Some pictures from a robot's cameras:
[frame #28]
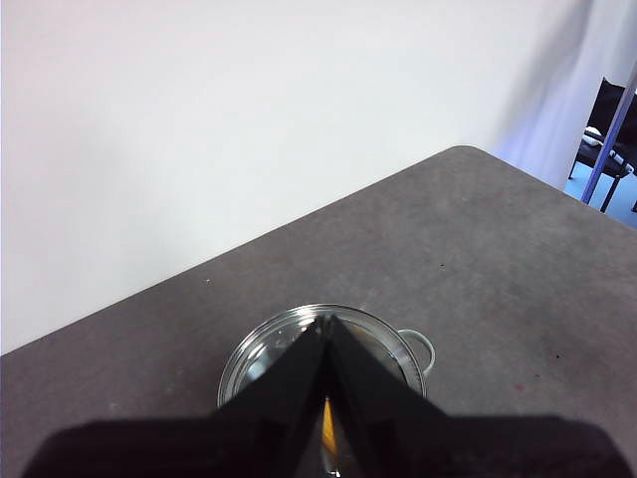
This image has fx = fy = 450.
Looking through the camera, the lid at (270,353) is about 58 cm away.
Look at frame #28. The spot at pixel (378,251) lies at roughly 88 cm from the camera.
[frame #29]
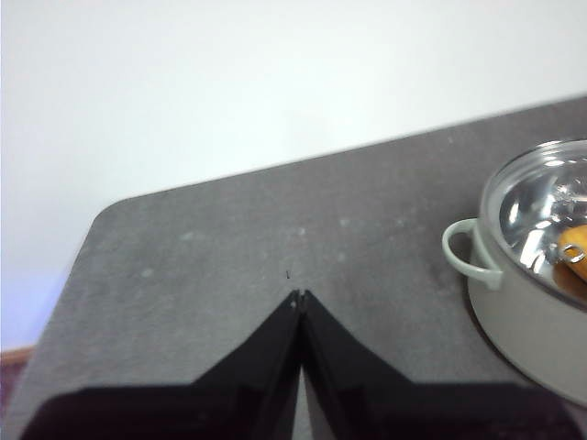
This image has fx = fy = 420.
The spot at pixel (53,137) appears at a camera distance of 69 cm.
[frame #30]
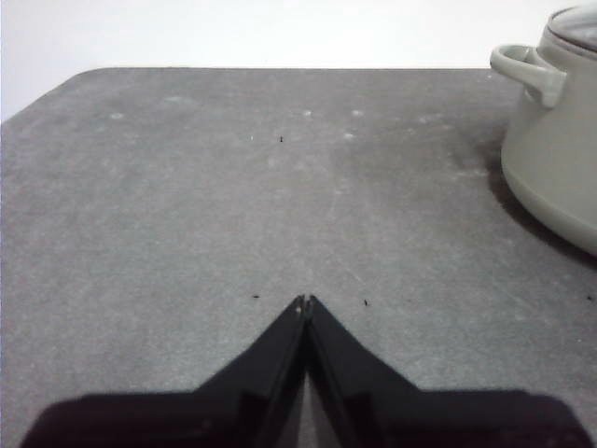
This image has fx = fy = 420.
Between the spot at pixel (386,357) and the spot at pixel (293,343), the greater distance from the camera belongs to the spot at pixel (386,357).
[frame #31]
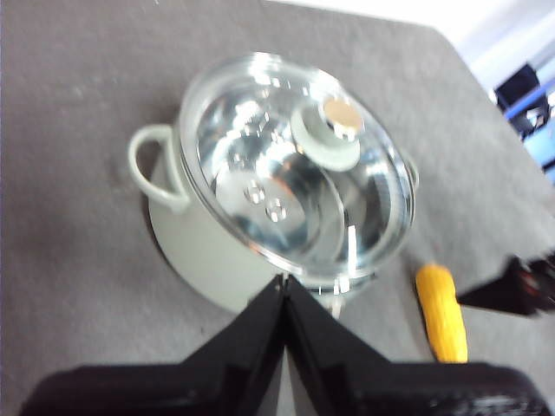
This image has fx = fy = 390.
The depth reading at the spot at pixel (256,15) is 66 cm.
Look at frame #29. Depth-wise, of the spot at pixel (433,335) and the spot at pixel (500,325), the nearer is the spot at pixel (500,325).
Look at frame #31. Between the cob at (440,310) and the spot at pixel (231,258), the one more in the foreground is the spot at pixel (231,258).
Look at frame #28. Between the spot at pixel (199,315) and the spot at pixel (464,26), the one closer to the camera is the spot at pixel (199,315).
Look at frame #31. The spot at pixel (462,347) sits 47 cm from the camera.
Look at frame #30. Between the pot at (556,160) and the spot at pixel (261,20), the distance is 51 cm.
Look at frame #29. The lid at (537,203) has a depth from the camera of 43 cm.
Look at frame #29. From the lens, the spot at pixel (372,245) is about 58 cm away.
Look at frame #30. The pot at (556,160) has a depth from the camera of 29 cm.
